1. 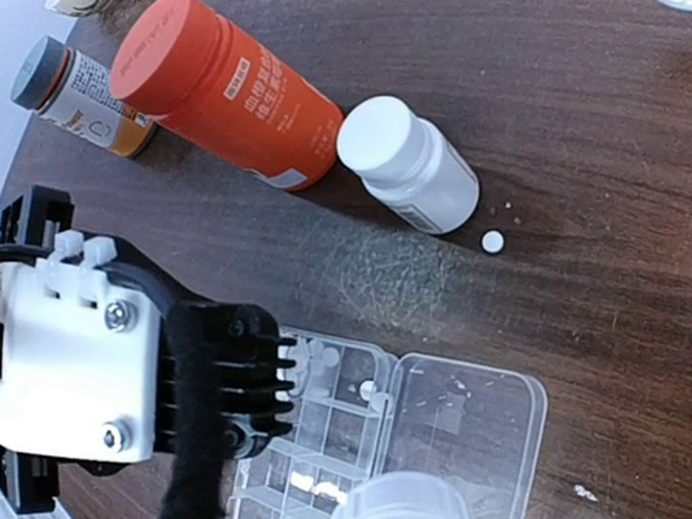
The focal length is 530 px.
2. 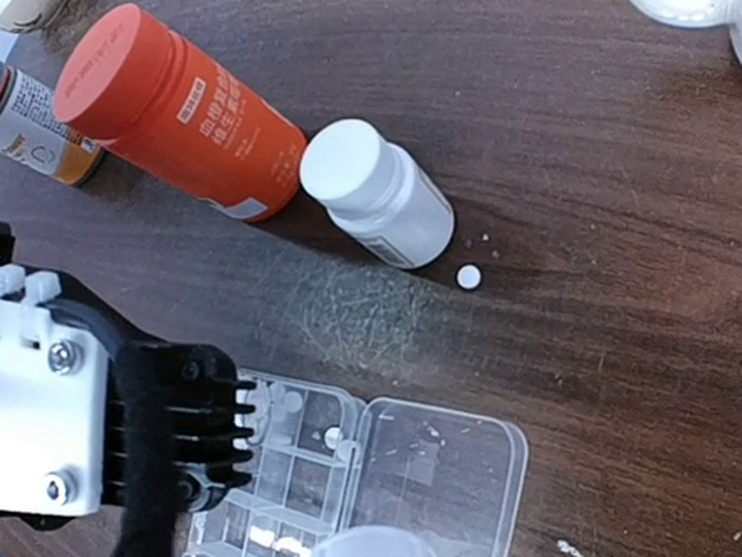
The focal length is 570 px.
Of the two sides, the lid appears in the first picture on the left.
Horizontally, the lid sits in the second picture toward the left.
